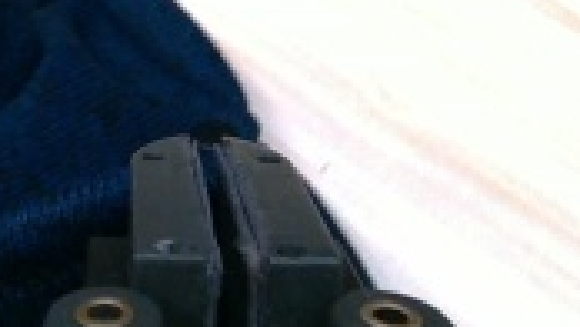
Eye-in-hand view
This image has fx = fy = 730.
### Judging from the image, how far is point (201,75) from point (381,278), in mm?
73 millimetres.

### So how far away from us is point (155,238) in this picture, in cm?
8.0 centimetres.

